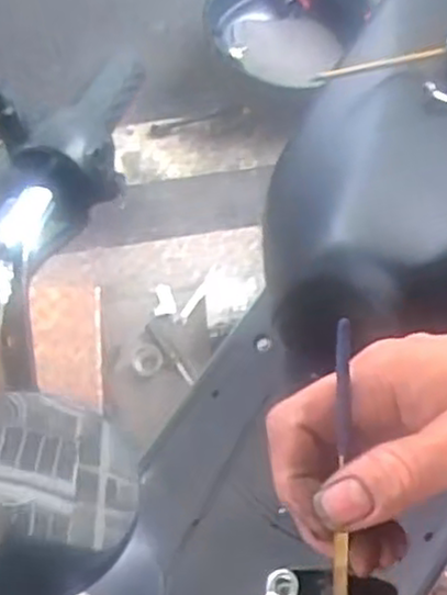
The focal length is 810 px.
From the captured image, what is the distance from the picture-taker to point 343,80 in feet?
2.52

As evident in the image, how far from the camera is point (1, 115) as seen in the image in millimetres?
507

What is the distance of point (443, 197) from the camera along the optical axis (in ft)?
2.34

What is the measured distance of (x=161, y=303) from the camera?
1484mm

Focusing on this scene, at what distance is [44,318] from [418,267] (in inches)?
33.57

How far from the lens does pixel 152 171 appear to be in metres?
1.65

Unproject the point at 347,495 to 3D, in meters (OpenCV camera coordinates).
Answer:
(0.043, 0.069, 0.279)

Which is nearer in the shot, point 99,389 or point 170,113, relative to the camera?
point 99,389

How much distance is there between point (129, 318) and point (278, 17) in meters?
0.68

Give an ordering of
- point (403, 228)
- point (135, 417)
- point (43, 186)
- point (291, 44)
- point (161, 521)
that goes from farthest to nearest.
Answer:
point (291, 44) > point (135, 417) > point (161, 521) > point (403, 228) > point (43, 186)

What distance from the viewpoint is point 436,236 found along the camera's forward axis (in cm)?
71.1

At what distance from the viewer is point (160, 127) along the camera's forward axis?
1701 mm

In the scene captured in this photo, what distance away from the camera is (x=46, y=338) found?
1.40 meters

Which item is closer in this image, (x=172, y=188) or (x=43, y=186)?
(x=43, y=186)

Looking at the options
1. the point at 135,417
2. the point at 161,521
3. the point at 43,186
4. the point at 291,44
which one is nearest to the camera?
the point at 43,186

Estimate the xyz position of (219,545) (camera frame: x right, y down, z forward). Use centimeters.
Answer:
(-0.6, 31.4, 101.3)

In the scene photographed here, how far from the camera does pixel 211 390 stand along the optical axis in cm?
108.6

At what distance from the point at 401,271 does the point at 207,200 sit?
3.122 feet

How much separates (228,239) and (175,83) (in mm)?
340

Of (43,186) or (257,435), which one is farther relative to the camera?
(257,435)

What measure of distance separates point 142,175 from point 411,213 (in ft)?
3.29

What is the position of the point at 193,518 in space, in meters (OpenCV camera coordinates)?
(-0.038, 0.282, 1.022)

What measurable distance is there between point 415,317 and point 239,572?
1.500 ft
